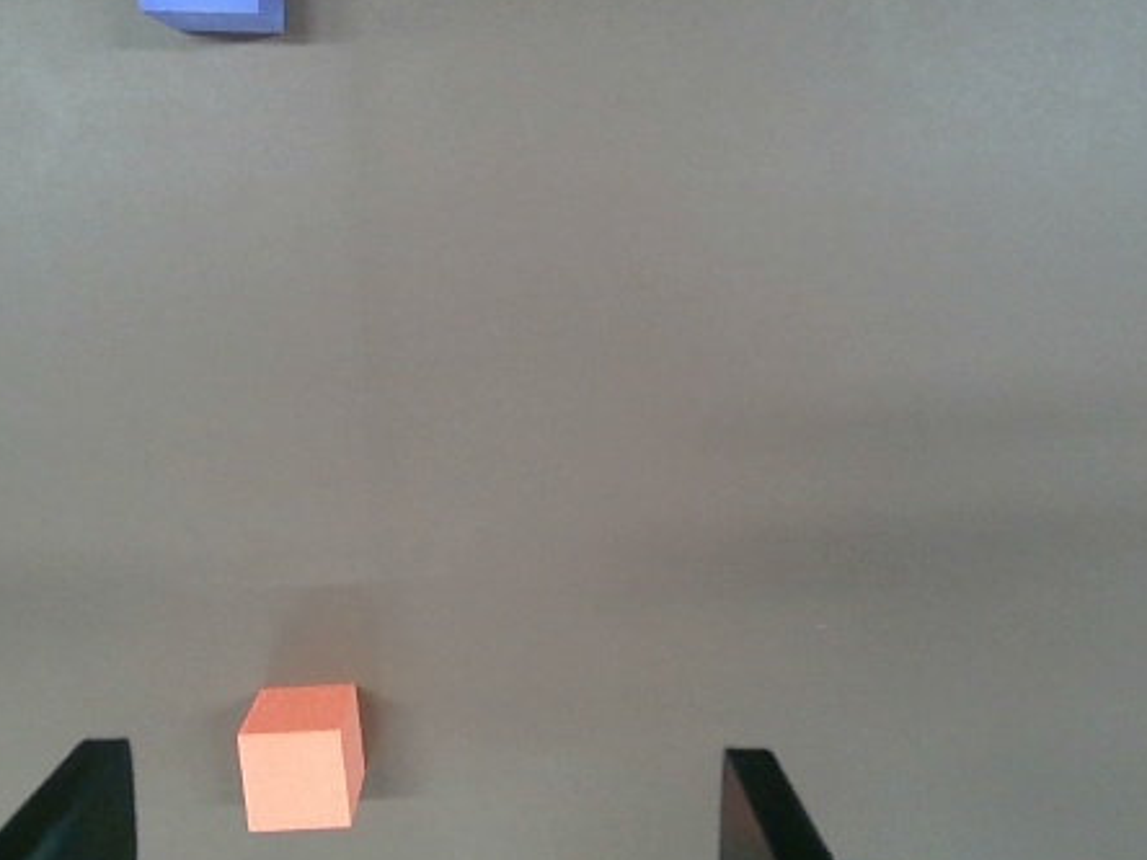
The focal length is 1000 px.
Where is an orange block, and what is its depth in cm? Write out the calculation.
Location: (298, 739)
Edge pixels: (297, 689), (304, 828)
Size in pixels = √((304 − 297)² + (828 − 689)²) = 139 px
Actual size ≈ 8.0 cm
Depth = focal length × actual size / size in pixels = 1000 × 8.0 / 139 = 57.6 cm
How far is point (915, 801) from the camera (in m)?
0.649
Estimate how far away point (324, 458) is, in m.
0.600
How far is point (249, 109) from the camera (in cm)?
55.9
